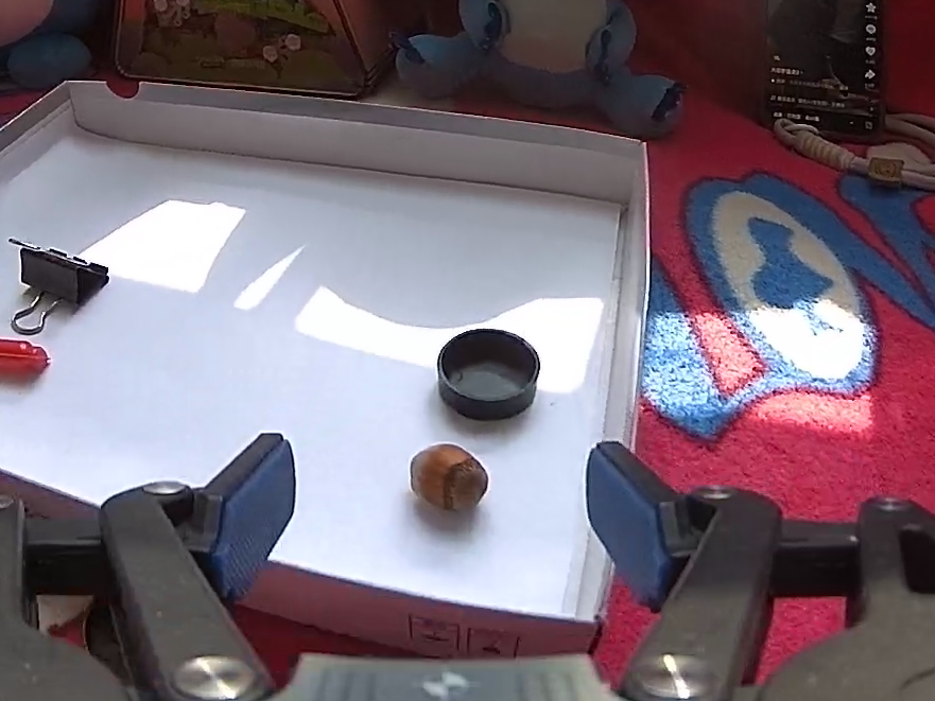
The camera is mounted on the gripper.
How far away does the white shallow box sit from the point where this was shot? Answer in a sentence.
From where the picture was taken, the white shallow box is about 31.8 centimeters away.
I'm about to grab the black round lid @ x=489, y=372. How wide is it? Answer in a sentence.
Width-wise, the black round lid @ x=489, y=372 comes in at 3.3 centimeters.
